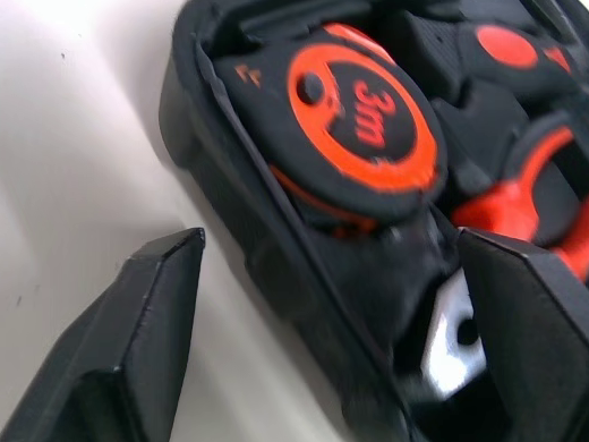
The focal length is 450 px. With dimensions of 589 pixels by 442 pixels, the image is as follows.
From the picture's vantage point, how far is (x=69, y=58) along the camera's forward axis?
117 millimetres

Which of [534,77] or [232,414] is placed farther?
[534,77]

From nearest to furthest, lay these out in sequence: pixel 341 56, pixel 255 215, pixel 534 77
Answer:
pixel 255 215 → pixel 341 56 → pixel 534 77

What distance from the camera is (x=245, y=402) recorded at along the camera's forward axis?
10.3cm

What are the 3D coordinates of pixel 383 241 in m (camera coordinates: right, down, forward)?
(0.022, 0.005, 0.110)

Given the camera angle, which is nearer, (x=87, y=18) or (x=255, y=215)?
(x=255, y=215)

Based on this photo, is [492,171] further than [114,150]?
Yes

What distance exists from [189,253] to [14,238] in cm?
3.9

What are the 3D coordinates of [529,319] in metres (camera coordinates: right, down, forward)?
(0.038, 0.016, 0.073)

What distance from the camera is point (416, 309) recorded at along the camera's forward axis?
0.108m

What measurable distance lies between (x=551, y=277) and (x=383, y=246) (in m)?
0.043

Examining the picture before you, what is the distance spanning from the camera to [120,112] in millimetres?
116

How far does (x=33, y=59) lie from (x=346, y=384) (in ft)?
0.363

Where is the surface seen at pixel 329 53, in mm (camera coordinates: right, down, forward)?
(9, -44, 119)

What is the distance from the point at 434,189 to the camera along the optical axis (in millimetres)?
117

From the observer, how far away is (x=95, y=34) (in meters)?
0.122

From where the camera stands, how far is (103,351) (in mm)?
61

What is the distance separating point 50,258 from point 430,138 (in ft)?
0.322

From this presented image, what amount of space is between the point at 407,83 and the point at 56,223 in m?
0.098

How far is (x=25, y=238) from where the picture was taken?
0.097 meters

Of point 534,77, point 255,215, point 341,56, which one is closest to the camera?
point 255,215

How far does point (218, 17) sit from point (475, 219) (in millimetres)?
86

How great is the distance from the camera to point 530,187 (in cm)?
13.7
